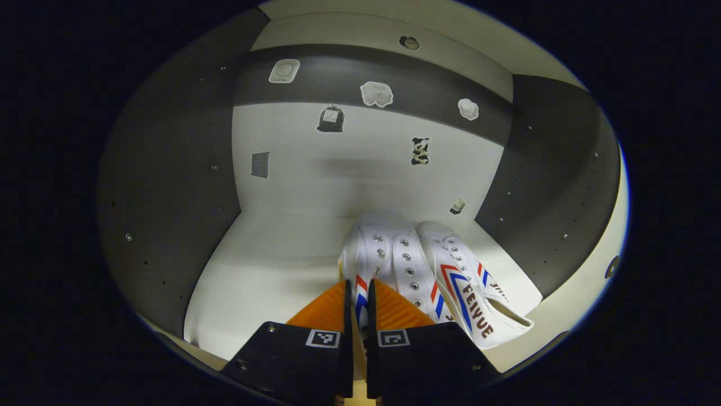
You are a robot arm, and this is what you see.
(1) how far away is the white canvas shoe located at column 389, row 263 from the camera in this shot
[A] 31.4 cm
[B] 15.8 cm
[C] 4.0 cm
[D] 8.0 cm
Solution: [B]
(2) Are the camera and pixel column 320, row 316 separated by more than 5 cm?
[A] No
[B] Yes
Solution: [B]
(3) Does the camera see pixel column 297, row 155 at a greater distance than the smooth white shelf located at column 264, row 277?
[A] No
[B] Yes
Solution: [B]
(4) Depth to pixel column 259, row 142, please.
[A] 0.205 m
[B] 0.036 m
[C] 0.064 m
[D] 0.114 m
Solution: [A]
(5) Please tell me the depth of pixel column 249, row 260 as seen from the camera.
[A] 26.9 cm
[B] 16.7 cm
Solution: [B]
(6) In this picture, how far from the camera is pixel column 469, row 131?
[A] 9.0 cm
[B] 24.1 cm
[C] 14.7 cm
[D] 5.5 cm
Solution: [B]
